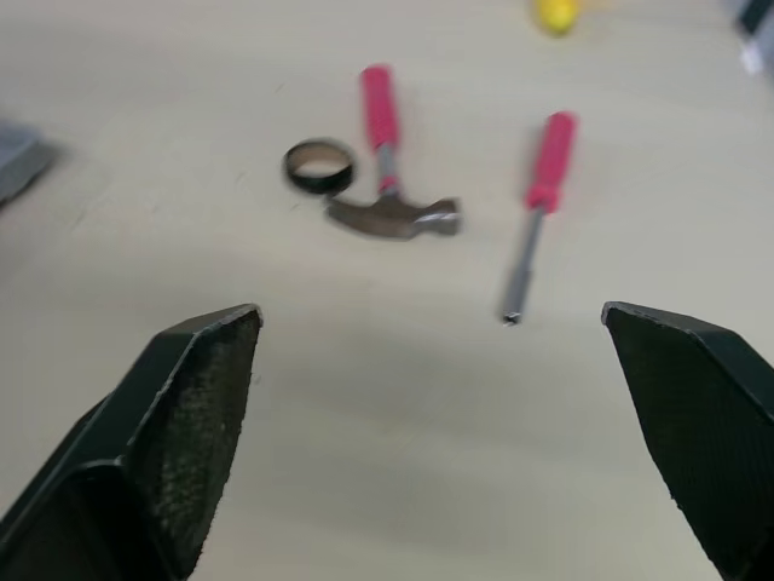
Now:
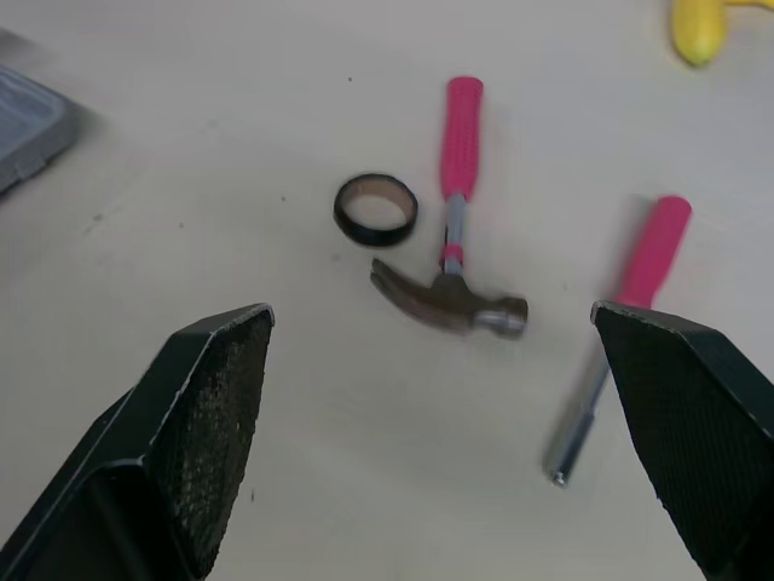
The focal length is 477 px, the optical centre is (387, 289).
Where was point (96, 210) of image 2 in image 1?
[77, 208]
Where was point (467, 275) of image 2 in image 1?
[404, 198]
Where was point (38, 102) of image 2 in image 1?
[12, 138]
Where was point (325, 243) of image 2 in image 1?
[281, 199]
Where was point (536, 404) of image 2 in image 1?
[482, 275]
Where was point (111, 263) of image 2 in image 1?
[99, 242]
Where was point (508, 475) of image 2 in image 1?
[468, 323]
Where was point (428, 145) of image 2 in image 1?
[353, 118]
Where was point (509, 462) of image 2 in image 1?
[468, 316]
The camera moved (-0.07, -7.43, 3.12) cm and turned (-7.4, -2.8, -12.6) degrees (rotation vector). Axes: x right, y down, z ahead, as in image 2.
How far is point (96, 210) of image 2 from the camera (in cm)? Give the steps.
In image 1: (77, 208)
Lens distortion: small
Corrected for the turn = (77, 208) rotated by (7.4, 2.8, 12.6) degrees = (129, 82)
Disparity in y = 82 − 210 = -128 px
Pixels from centre = 82 − 289 = -207 px
Depth = (focal length × move down − pixels from centre × move ahead) ÷ disparity = (477 × (-7.43) − (-207) × 3.12) ÷ (-128) = (-3544.11 − (-645.84)) ÷ (-128) = -2898.27 ÷ (-128) = 22.6 cm
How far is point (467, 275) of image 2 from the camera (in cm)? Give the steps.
In image 1: (404, 198)
Lens distortion: small
Corrected for the turn = (404, 198) rotated by (7.4, 2.8, 12.6) degrees = (455, 141)
Disparity in y = 141 − 275 = -134 px
Pixels from centre = 141 − 289 = -148 px
Depth = (focal length × move down − pixels from centre × move ahead) ÷ disparity = (477 × (-7.43) − (-148) × 3.12) ÷ (-134) = (-3544.11 − (-461.76)) ÷ (-134) = -3082.35 ÷ (-134) = 23.0 cm
